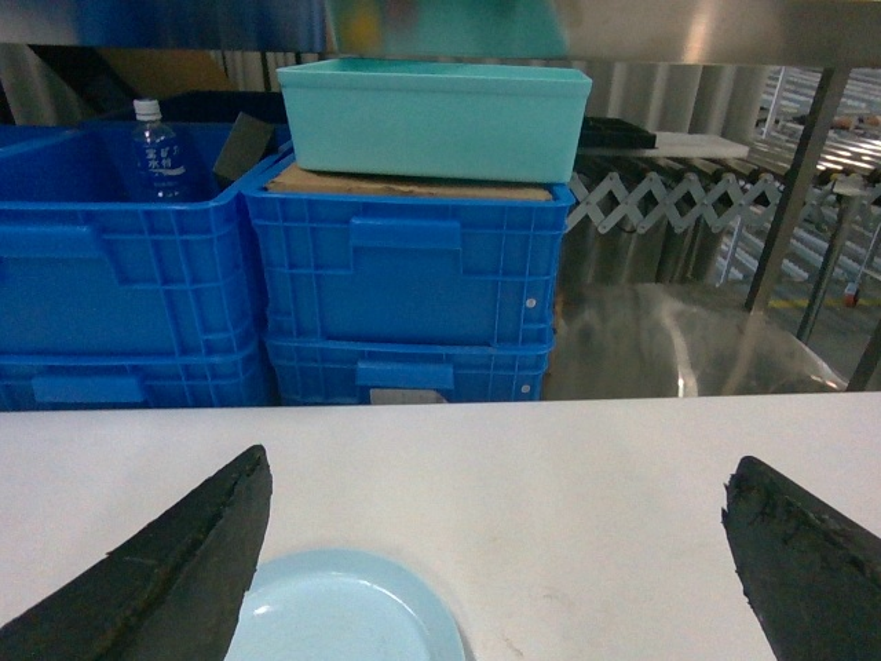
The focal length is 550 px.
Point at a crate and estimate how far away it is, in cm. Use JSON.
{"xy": [320, 372], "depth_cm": 60.6}
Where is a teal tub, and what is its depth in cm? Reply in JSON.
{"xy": [497, 123], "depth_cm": 54.9}
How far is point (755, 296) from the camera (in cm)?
139.7
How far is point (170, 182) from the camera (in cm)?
77.8
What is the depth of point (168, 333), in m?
0.541
